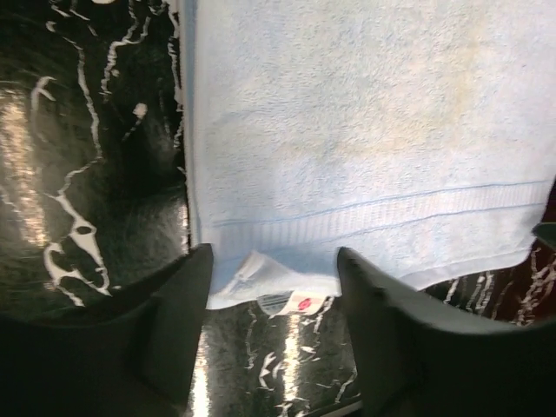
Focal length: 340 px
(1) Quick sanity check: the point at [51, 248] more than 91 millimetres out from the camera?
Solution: Yes.
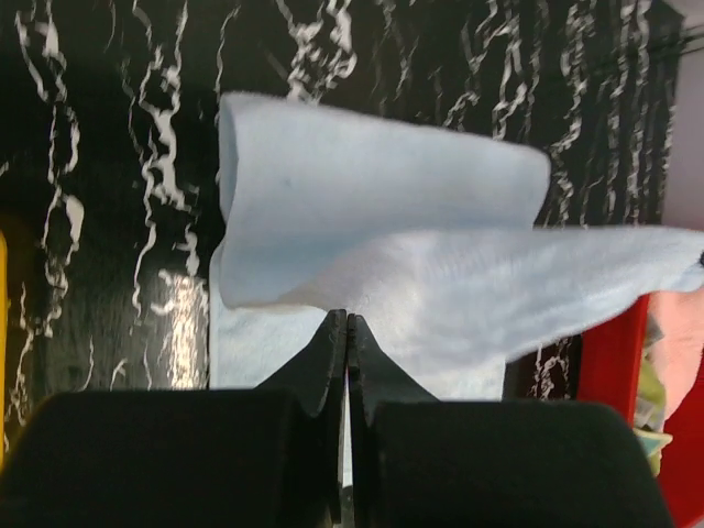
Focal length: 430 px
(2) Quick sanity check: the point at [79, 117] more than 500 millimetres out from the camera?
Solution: No.
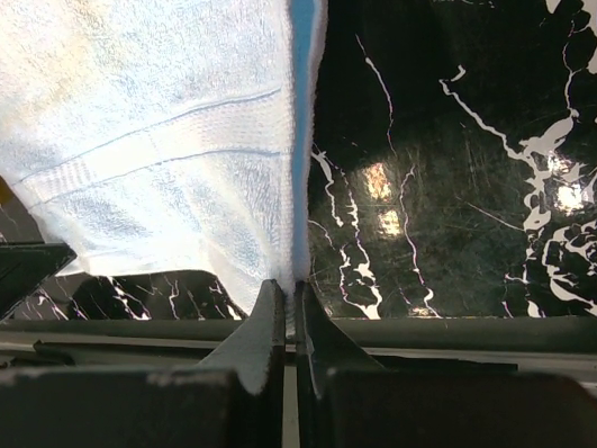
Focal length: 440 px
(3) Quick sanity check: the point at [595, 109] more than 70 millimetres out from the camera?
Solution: Yes.
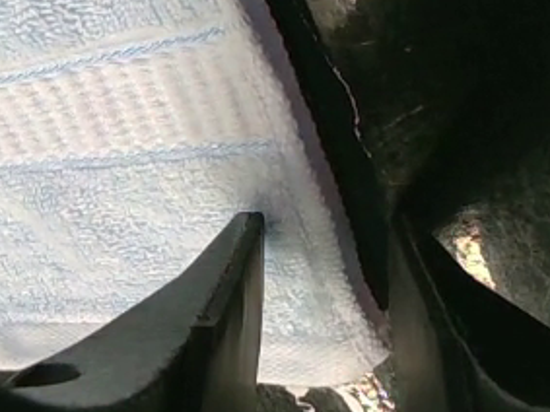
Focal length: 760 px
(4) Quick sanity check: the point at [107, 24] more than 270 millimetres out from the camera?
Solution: No.
